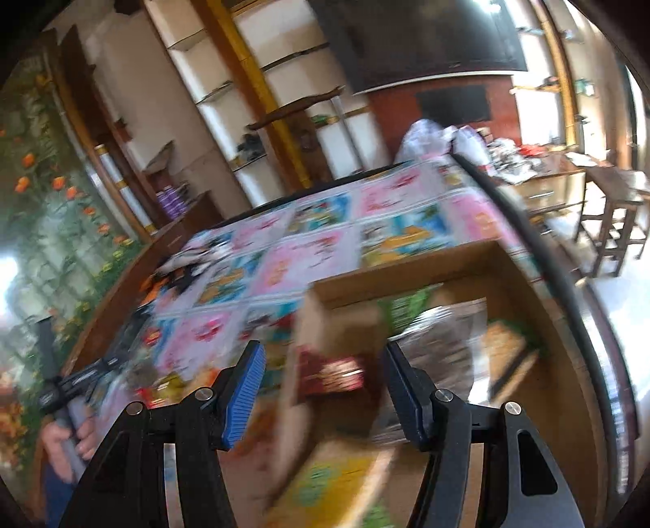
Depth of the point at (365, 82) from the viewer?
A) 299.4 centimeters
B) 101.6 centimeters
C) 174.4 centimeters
B)
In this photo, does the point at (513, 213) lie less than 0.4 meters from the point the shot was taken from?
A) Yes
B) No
A)
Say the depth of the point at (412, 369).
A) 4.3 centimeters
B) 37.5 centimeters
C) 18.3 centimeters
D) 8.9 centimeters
D)
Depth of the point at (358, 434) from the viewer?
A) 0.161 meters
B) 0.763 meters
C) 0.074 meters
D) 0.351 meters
A)
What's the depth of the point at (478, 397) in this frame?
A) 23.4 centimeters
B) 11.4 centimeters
B)
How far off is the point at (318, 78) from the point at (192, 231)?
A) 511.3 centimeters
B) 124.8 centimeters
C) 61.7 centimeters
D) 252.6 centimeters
B)
